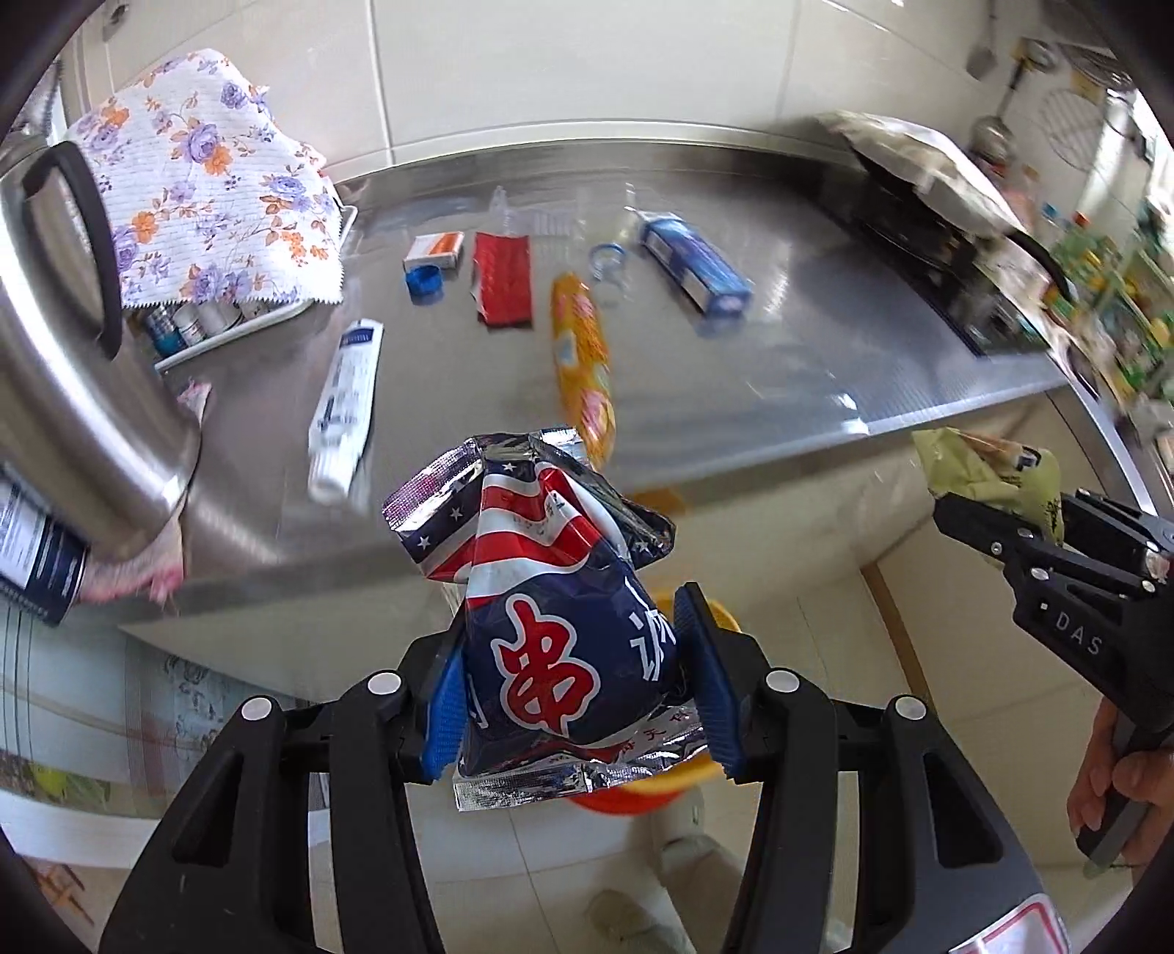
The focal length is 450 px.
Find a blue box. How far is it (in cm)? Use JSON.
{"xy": [694, 265], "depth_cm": 32.9}
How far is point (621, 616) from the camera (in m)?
0.08
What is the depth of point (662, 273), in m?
0.36
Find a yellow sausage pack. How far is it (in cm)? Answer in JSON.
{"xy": [580, 360], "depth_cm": 26.2}
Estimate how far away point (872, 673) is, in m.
0.86
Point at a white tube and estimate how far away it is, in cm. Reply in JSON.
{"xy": [345, 404], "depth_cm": 25.7}
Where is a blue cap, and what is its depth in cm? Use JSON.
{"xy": [424, 283], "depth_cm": 33.7}
